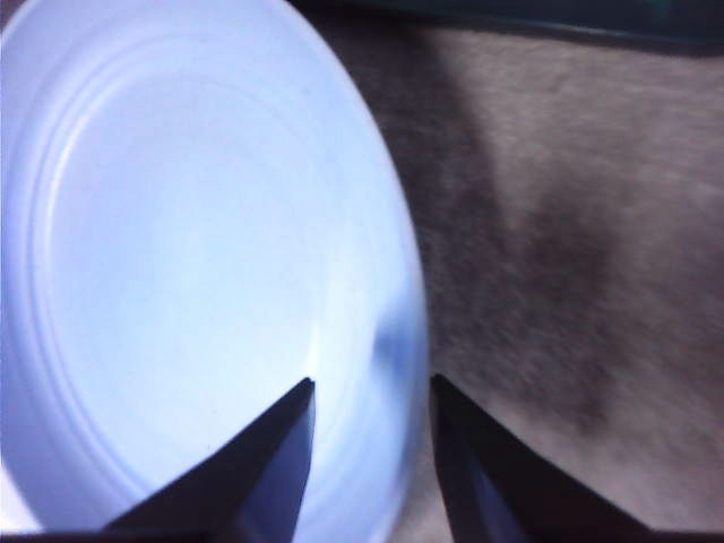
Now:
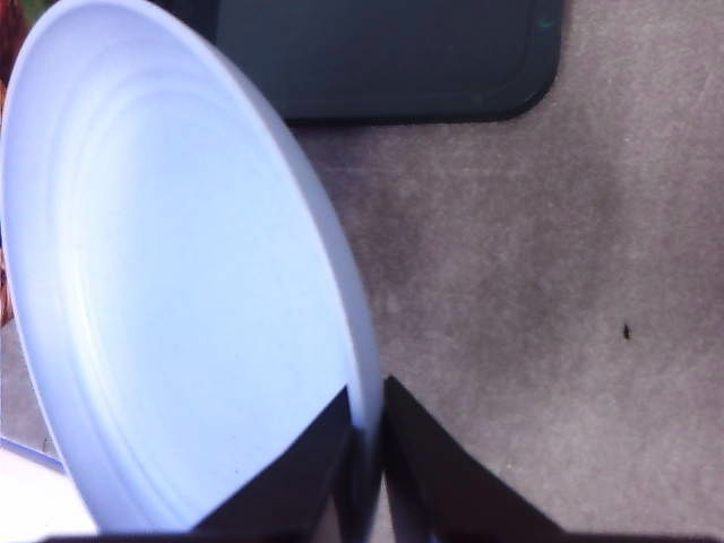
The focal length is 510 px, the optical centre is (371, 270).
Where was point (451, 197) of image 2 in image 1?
[556, 214]
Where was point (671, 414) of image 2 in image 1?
out of view
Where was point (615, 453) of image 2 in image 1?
out of view
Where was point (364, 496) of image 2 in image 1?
on the gripper
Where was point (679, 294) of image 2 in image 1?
out of view
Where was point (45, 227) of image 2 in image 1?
out of view
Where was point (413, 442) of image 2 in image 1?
on the gripper
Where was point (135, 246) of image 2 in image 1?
out of view
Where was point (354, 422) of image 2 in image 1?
on the gripper
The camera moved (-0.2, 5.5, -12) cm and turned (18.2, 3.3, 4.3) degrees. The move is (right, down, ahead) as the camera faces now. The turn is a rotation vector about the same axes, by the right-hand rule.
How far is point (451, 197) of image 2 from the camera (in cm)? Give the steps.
Same point in image 1: (556, 214)
Lens distortion: small
With the camera's turn undone = (556, 214) rotated by (-18.2, -3.3, -4.3) degrees = (527, 364)
Shift in y = 364 - 197 = 167 px
Pixels from centre = 364 - 270 = 94 px
Depth = (focal length * move down - pixels from centre * move ahead) / shift = (510 * 5.5 - 94 * (-12)) / 167 = (2805 - (-1128)) / 167 = 3933 / 167 = 23.6 cm
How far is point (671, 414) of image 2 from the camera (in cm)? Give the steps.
Same point in image 1: out of view, so can't triangulate
Estimated depth ≈ 18.7 cm
